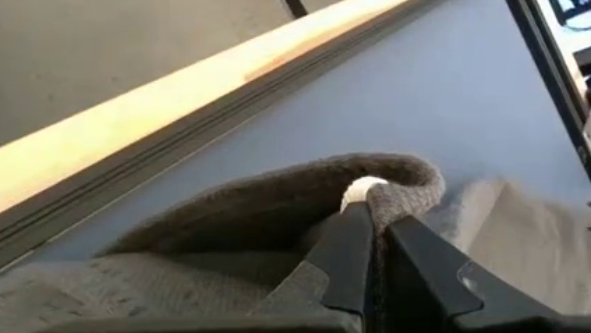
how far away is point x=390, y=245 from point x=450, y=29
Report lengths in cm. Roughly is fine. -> 59 centimeters.
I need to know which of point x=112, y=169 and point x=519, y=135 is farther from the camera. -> Point x=519, y=135.
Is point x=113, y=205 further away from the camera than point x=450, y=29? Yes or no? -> No.
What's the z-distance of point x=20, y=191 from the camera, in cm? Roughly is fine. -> 23 centimeters.
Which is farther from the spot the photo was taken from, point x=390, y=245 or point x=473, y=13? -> Point x=473, y=13.
